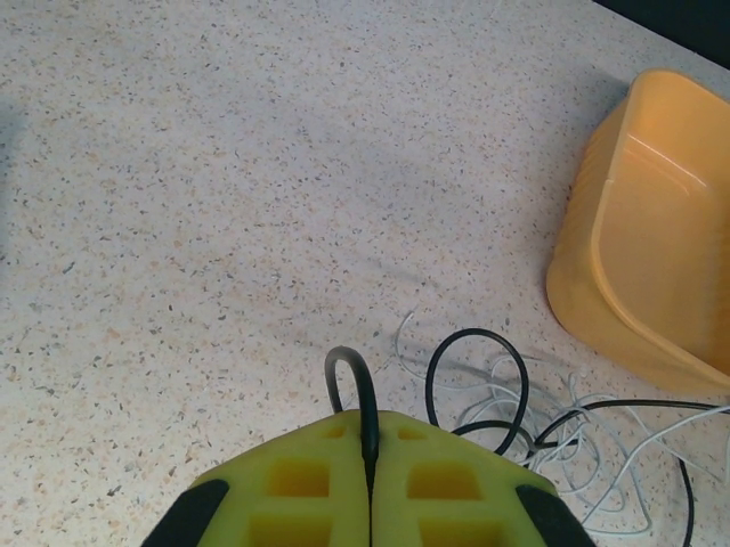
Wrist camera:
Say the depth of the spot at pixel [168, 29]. Approximately 31.6 cm
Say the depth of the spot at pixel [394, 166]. Approximately 32.5 cm
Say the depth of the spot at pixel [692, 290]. Approximately 35.6 cm
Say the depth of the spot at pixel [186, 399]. Approximately 23.3 cm
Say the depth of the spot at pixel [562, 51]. Approximately 43.2 cm
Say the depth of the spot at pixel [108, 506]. Approximately 20.7 cm
